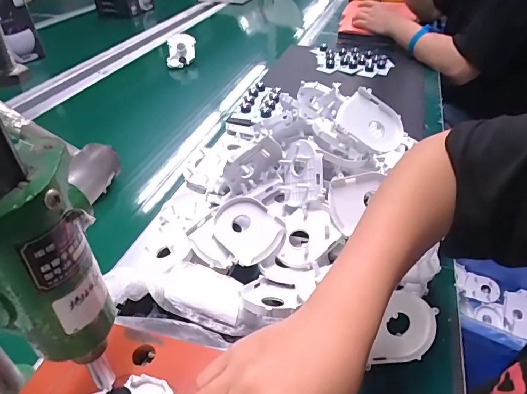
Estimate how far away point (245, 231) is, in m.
0.445
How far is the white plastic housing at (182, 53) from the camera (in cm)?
99.1
